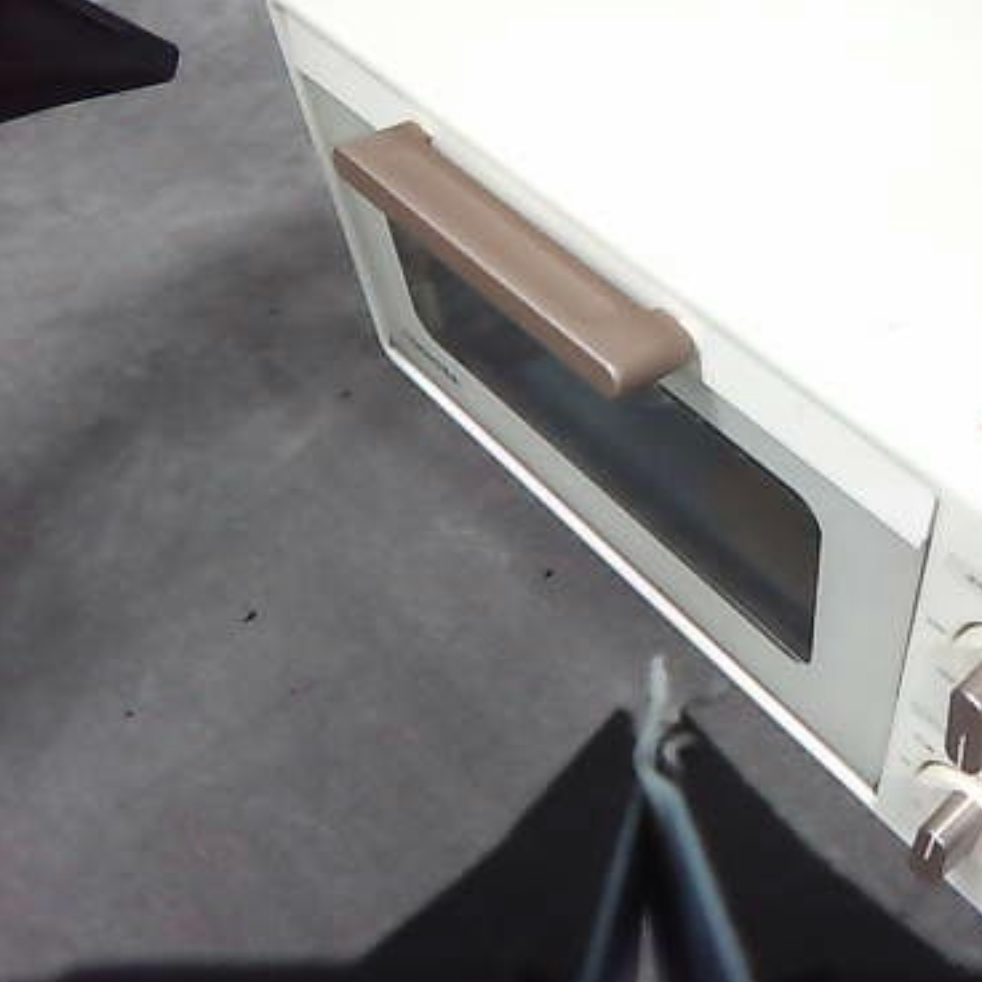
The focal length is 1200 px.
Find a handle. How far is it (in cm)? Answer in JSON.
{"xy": [513, 257], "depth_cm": 33.7}
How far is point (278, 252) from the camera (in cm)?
63.6
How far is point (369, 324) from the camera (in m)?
0.60
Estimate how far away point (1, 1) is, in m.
0.40
